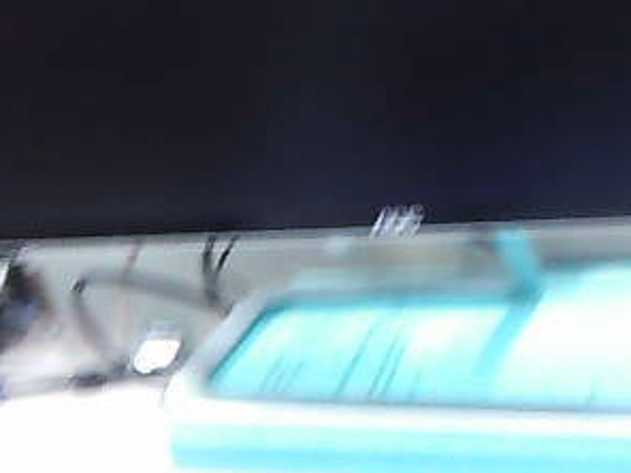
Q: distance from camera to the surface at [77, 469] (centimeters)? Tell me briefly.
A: Looking through the camera, the surface at [77, 469] is about 67.2cm away.
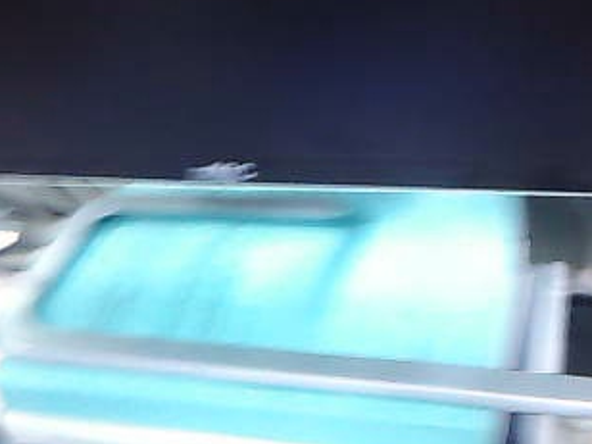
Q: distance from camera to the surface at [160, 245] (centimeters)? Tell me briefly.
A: Looking through the camera, the surface at [160, 245] is about 51.1cm away.
